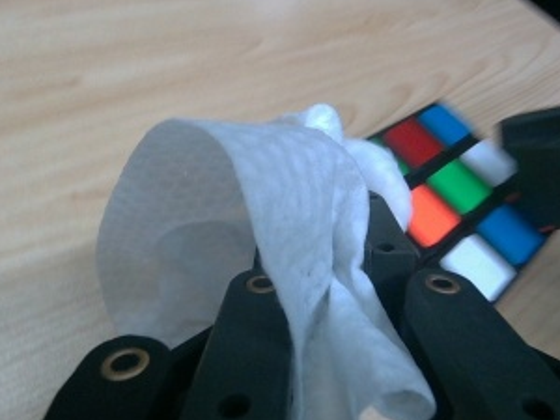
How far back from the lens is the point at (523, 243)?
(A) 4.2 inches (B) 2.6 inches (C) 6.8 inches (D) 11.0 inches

(A)

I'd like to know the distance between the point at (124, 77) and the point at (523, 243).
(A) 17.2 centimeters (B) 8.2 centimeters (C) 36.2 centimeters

(A)

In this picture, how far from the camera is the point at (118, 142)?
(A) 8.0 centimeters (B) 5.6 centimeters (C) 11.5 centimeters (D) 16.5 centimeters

(D)

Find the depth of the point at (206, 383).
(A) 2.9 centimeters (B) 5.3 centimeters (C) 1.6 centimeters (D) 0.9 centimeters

(B)

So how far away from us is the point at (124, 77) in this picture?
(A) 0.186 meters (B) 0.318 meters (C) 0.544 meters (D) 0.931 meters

(A)

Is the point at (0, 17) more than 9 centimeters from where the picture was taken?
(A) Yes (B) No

(A)

